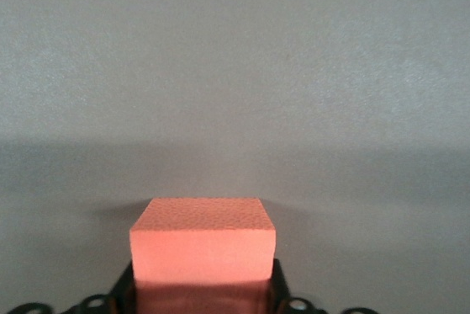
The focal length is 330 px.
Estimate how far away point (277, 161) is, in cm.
18.2
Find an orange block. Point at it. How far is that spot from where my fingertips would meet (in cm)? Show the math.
Where the fingertips would meet: pixel (205, 286), depth ≈ 16.4 cm
Orange block: pixel (203, 251), depth ≈ 13.2 cm
Ahead = object depth - fingertip depth = 13.2 - 16.4 = -3.2 cm
Right of the fingertips ≈ 0.1 cm
Down from the fingertips ≈ -2.6 cm
Total distance = √(ahead² + right² + down²) = √((-3.2)² + 0.1² + (-2.6)²) = 4.1 cm
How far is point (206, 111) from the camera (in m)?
0.178
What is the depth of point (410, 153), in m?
0.183
